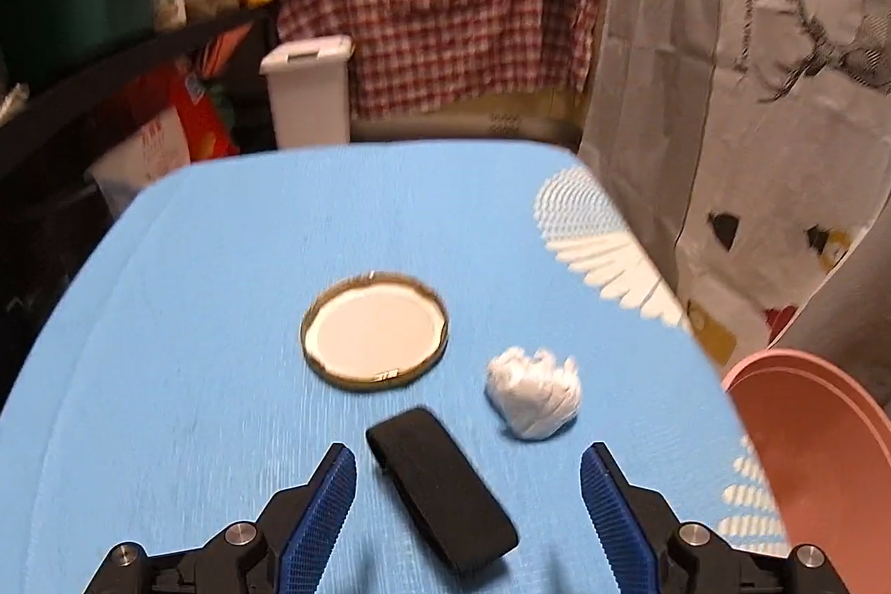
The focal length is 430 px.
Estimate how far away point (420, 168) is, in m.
0.36
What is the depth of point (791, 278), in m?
0.43
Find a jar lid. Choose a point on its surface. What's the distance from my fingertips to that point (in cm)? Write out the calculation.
Where the fingertips would meet: pixel (469, 452), depth ≈ 13.1 cm
Jar lid: pixel (374, 338), depth ≈ 22.1 cm
Ahead = object depth - fingertip depth = 22.1 - 13.1 = 9.0 cm
Right of the fingertips ≈ -5.0 cm
Down from the fingertips ≈ -3.6 cm
Distance = √(ahead² + right² + down²) = √(9.0² + (-5.0)² + (-3.6)²) = 10.9 cm
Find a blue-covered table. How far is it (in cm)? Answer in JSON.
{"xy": [192, 305], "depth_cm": 23.0}
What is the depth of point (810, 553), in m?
0.06
